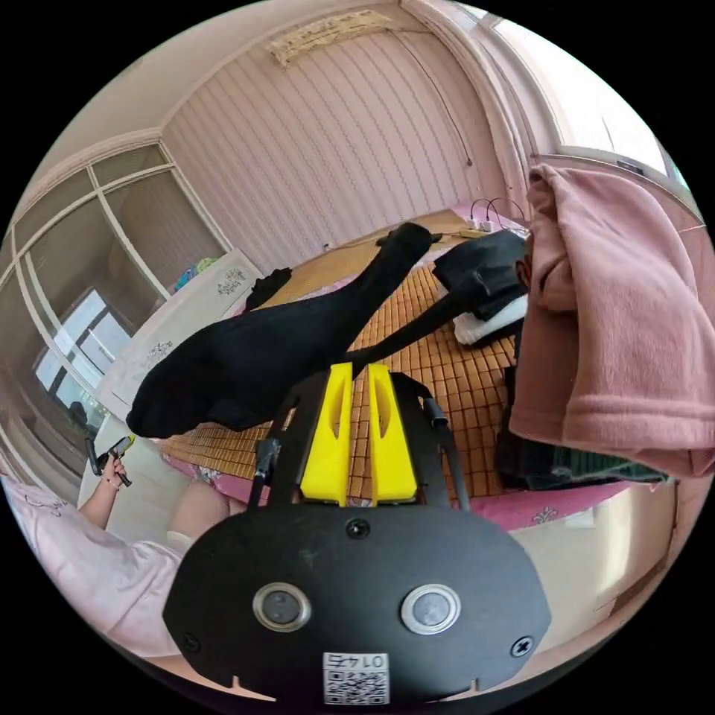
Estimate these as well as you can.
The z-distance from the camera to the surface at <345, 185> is 1.412 metres.
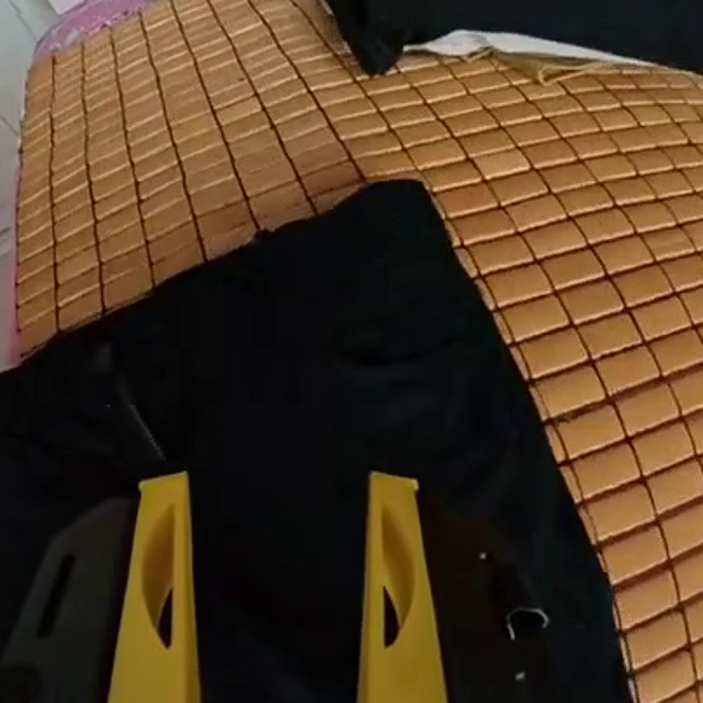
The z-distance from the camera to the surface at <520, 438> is 0.232 metres.
